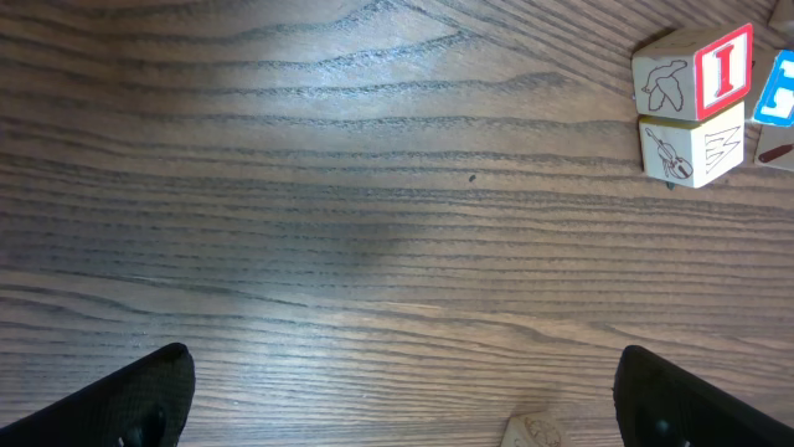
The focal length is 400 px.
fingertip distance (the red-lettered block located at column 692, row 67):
16.5 centimeters
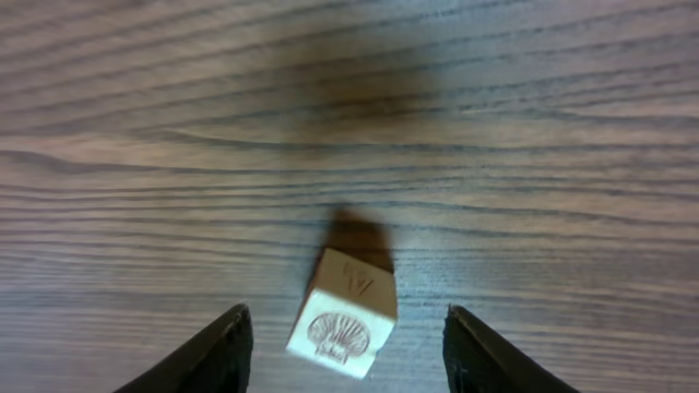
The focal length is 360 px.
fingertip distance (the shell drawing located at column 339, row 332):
2.7 centimeters
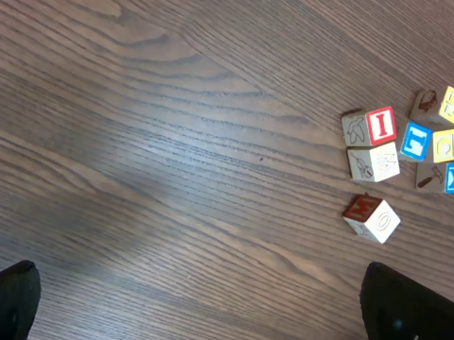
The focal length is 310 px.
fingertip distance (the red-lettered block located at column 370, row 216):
23.8 centimeters
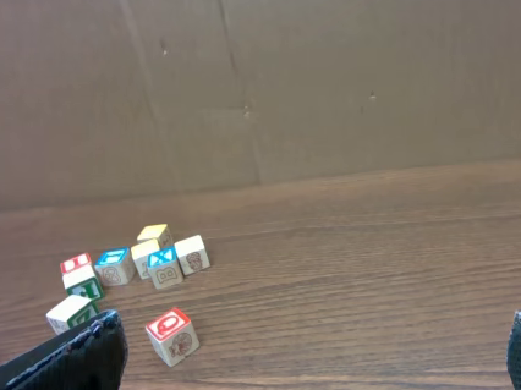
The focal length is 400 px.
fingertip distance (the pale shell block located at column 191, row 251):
37.8 centimeters
